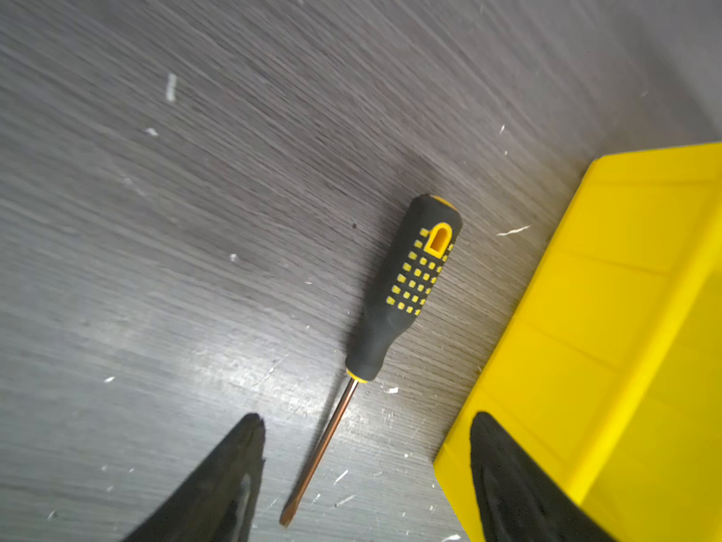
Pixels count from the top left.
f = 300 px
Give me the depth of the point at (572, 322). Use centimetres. 15.9 centimetres
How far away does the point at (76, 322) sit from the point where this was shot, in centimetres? 12.3 centimetres
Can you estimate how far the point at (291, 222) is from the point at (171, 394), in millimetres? 94 millimetres
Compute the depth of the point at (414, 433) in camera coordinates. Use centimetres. 19.3 centimetres
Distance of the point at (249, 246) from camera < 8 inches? yes
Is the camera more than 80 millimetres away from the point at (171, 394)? yes
